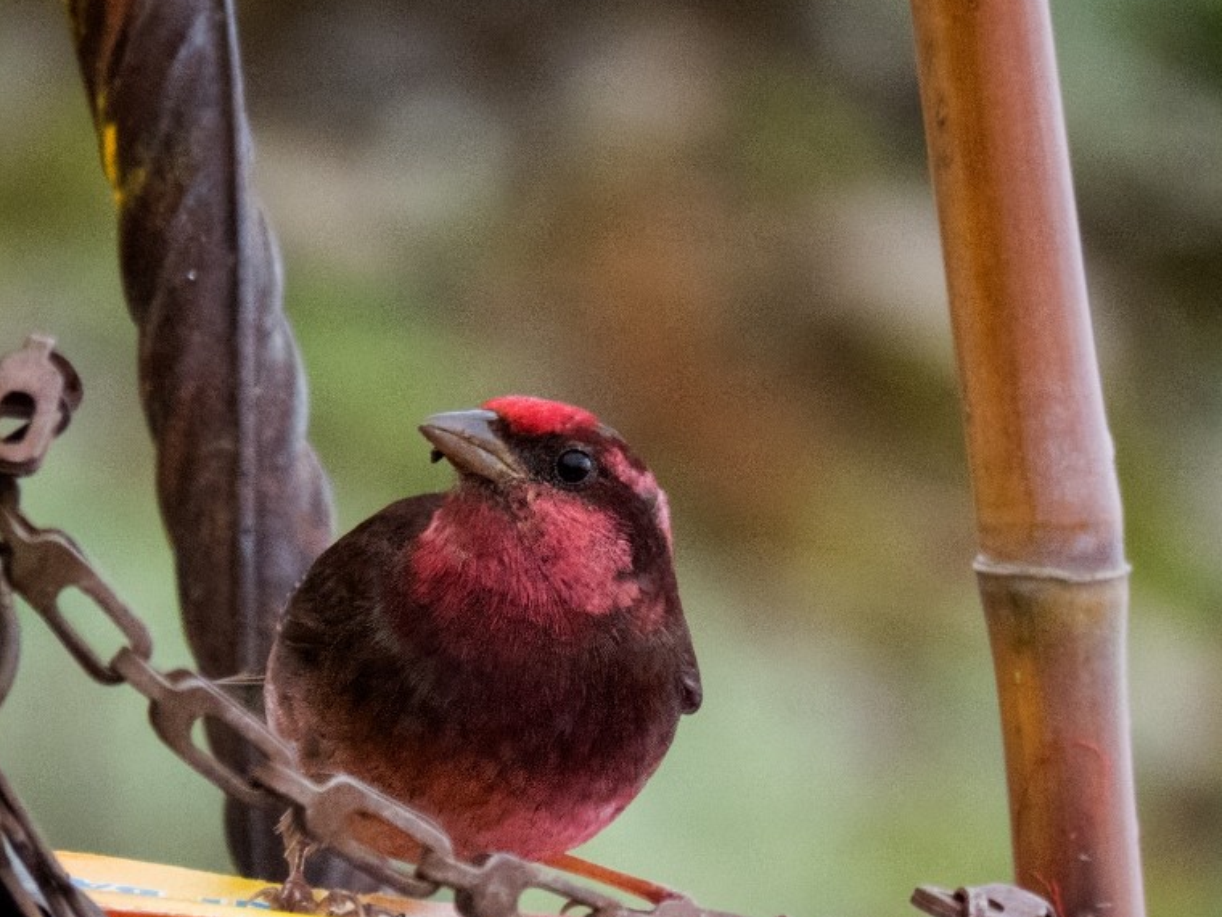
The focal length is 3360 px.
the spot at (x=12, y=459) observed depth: 374 mm
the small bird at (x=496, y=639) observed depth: 451 mm
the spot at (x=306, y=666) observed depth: 464 mm
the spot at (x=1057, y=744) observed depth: 449 mm
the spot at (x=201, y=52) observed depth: 470 mm
